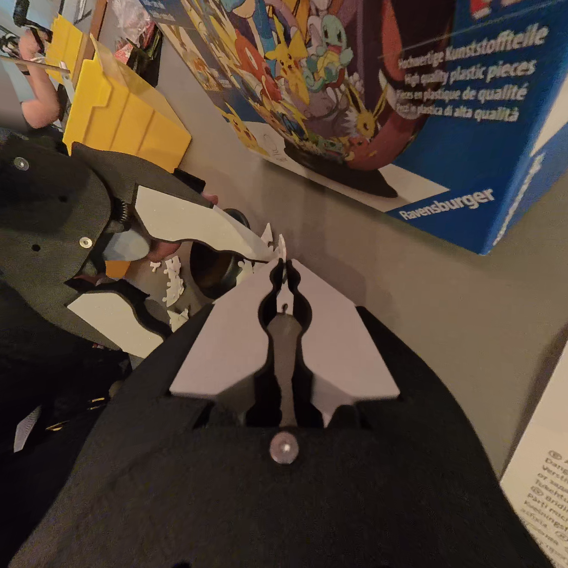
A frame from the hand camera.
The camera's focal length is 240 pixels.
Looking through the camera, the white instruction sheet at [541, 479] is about 8.8 centimeters away.
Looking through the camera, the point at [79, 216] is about 12.8 centimeters away.
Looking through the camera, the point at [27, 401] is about 31.8 centimeters away.
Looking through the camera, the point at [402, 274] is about 12.9 centimeters away.
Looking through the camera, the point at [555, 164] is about 7.5 centimeters away.
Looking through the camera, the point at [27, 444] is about 30.8 centimeters away.
